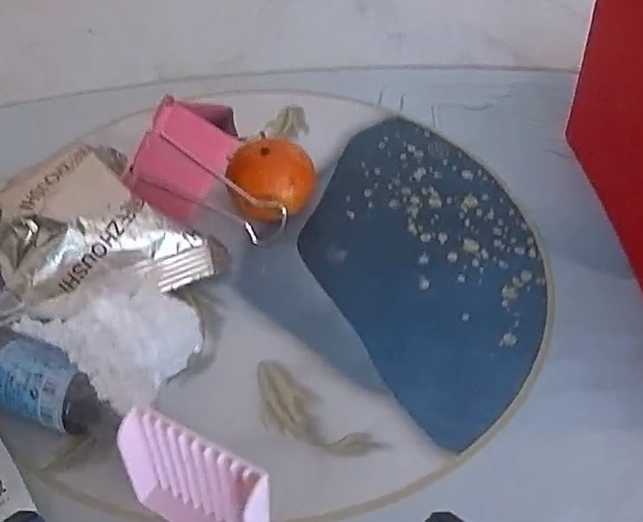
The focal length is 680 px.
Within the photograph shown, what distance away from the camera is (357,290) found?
0.247m

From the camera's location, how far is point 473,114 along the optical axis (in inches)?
13.32

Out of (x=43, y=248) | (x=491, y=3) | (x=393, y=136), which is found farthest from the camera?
(x=491, y=3)

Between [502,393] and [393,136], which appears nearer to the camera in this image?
[502,393]

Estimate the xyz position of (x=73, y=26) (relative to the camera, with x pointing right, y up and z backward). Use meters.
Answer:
(-0.161, 0.163, -0.417)

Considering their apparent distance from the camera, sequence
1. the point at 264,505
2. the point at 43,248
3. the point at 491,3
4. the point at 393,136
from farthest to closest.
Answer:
the point at 491,3 → the point at 393,136 → the point at 43,248 → the point at 264,505

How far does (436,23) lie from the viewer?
41.8 cm

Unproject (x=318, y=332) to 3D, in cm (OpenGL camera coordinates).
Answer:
(-0.1, -2.4, -23.3)

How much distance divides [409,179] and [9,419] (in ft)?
0.624

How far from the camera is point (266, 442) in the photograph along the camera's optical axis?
20.1cm

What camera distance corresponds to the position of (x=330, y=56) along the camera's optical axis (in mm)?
379

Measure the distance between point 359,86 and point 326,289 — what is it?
0.150 meters

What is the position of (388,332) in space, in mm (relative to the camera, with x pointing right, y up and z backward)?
(23, -24, -234)

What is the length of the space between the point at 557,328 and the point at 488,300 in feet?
0.092

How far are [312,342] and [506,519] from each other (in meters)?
0.088

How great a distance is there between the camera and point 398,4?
1.439 feet

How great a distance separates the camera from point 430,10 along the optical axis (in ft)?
1.420

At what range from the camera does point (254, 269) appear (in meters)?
0.254

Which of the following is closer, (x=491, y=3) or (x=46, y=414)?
(x=46, y=414)

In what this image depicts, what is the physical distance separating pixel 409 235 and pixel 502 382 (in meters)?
0.075

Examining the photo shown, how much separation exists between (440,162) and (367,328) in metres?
0.107

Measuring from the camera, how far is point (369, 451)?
0.656 ft

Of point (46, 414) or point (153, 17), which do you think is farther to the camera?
point (153, 17)
